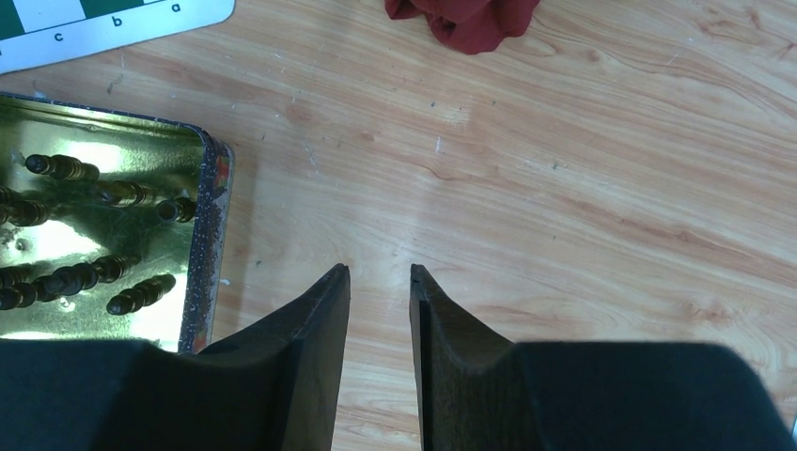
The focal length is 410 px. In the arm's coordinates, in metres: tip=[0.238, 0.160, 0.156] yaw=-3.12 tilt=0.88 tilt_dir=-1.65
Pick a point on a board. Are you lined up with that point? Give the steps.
Board: at (54, 30)
Where the gripper would land, going straight down: (363, 251)
Gap right in the picture ≈ -0.198 m
Gap up in the picture ≈ 0.142 m
Picture right, in the arm's axes = (cos(yaw), sin(yaw)) = (cos(-3.12), sin(-3.12)) = (-1.000, -0.022)
Picture up, in the arm's axes = (-sin(yaw), cos(yaw)) = (0.022, -1.000)
Move = gap right · picture right + gap up · picture up = -0.198 · (-1.000, -0.022) + 0.142 · (0.022, -1.000) = (0.201, -0.138) m
New position = tip + move = (0.238, 0.160) + (0.201, -0.138) = (0.439, 0.022) m
Length of the move = √(0.201² + (-0.138)²) = 0.244 m
Lined up (within 0.02 m)? 0.244 ≥ 0.02, so no
